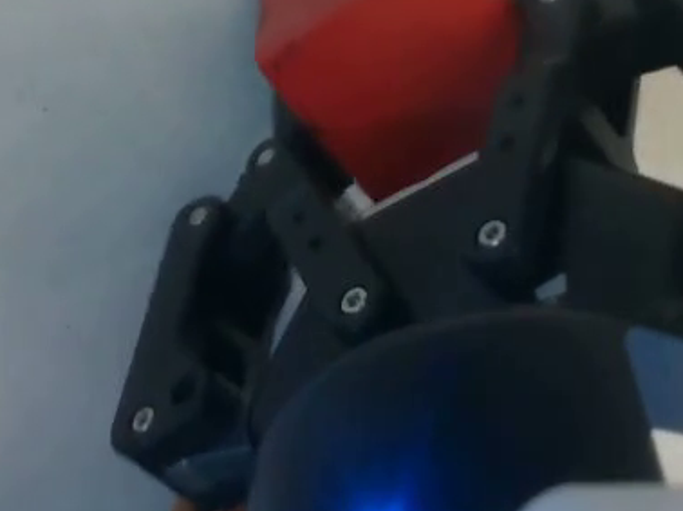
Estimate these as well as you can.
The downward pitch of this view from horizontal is 52 deg.
